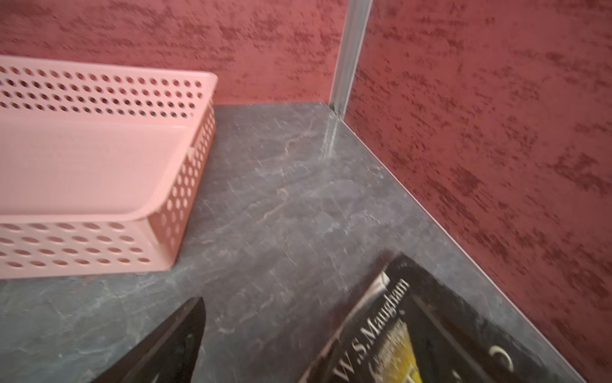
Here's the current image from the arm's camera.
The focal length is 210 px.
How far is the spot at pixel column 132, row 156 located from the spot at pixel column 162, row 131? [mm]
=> 65 millimetres.
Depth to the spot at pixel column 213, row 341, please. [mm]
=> 163 millimetres.
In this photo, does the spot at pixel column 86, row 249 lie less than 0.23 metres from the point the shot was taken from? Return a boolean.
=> True
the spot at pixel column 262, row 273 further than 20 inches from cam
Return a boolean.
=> False
